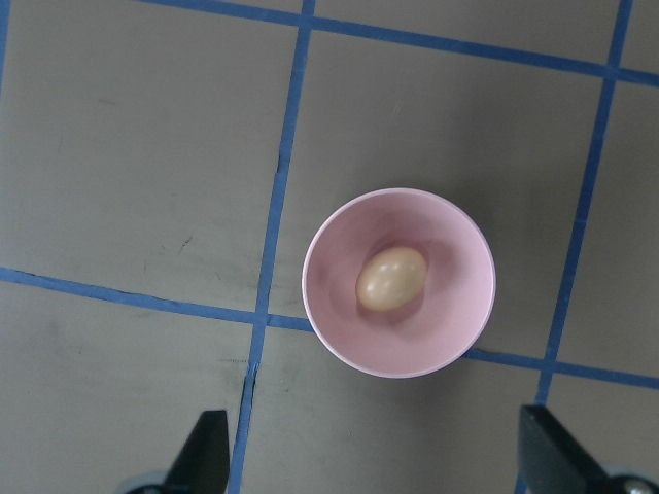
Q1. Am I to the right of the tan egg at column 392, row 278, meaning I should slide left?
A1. No.

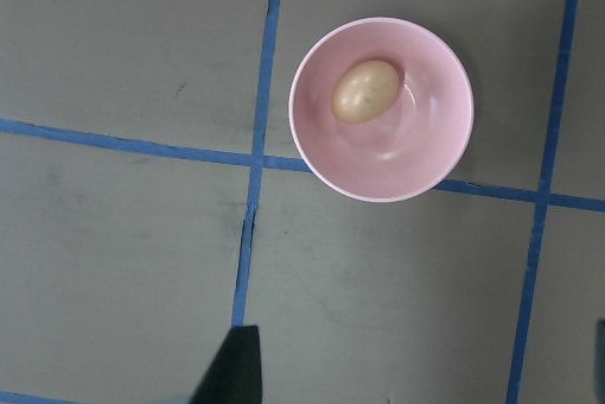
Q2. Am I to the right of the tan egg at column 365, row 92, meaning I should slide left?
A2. Yes.

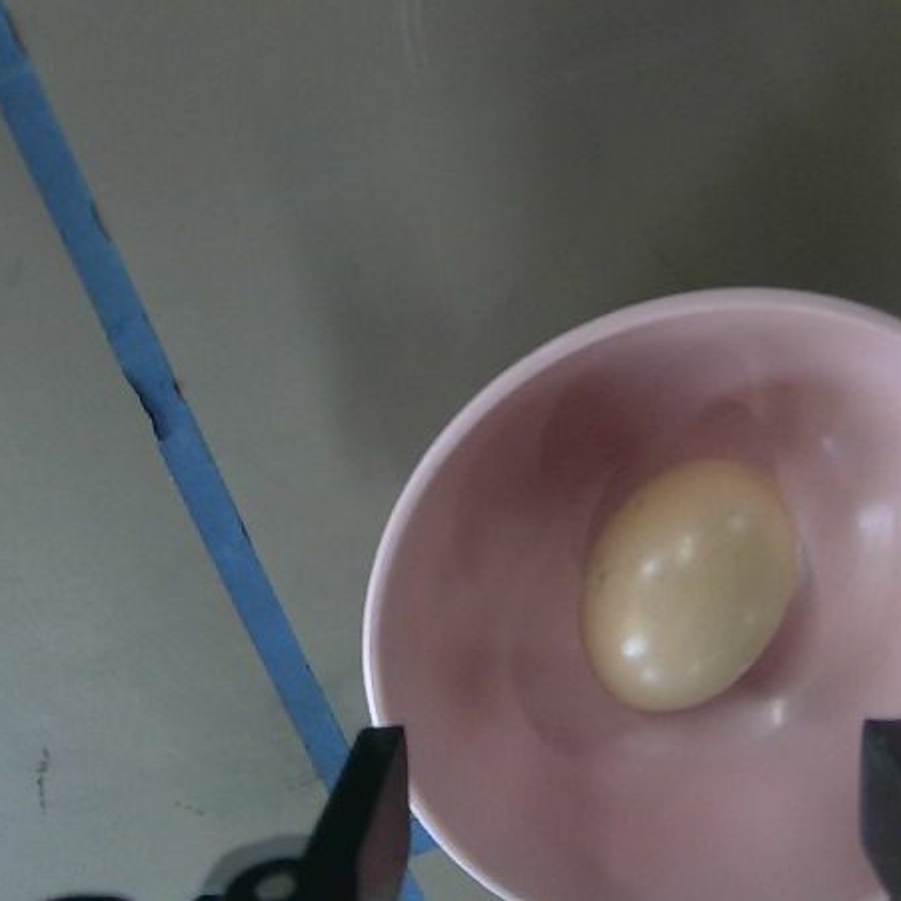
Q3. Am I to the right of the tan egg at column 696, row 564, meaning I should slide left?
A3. No.

